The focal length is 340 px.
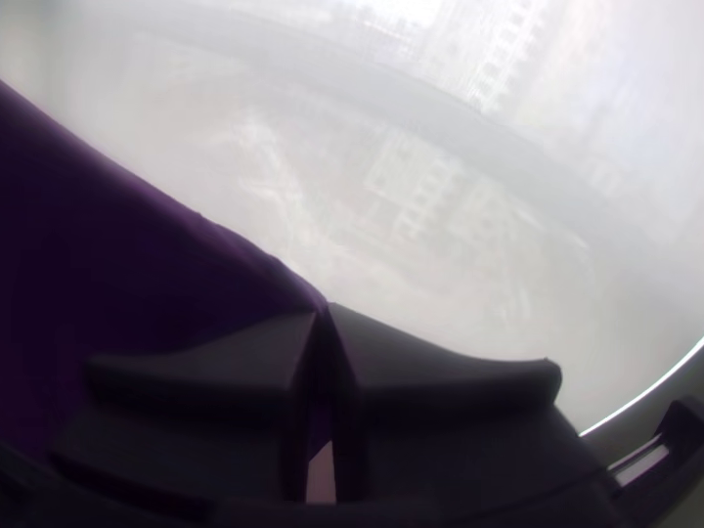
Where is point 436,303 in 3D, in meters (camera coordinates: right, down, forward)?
(0.122, 0.058, 0.473)

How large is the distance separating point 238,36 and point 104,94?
28.4 centimetres

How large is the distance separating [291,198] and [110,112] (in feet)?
1.206

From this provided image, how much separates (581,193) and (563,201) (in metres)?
0.030

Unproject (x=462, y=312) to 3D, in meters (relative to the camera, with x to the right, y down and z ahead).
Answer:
(0.165, 0.074, 0.480)

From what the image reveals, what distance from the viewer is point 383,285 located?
458 millimetres

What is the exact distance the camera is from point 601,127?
322mm

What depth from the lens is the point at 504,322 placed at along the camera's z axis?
0.481 meters

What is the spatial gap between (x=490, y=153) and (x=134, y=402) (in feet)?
1.421

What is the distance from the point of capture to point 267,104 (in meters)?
0.396

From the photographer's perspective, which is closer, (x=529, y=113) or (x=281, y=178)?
(x=529, y=113)

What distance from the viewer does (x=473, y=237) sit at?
1.437 feet

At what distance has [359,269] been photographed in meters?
0.451

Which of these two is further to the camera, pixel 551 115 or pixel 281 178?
pixel 281 178

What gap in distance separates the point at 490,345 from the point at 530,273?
0.432ft

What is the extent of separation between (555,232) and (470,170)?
0.154m

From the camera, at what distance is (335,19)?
32.4cm

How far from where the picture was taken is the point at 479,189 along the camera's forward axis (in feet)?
1.339

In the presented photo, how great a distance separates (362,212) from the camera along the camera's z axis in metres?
0.447

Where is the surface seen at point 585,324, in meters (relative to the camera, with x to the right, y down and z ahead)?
(0.381, 0.109, 0.447)
